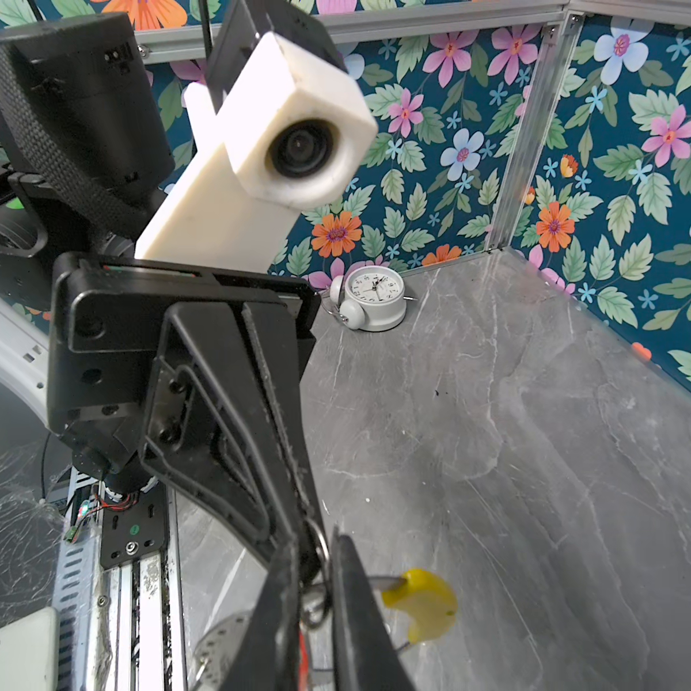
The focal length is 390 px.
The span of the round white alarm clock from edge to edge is 12 cm.
